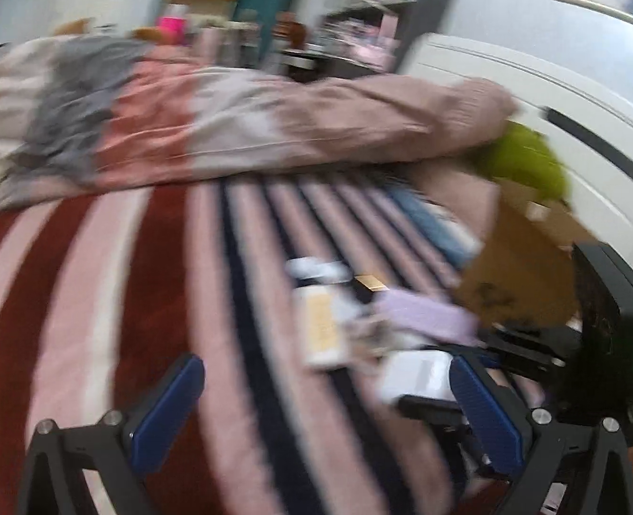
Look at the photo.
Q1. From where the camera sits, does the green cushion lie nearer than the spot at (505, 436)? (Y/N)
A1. N

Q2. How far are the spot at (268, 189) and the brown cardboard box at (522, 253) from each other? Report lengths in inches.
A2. 15.4 in

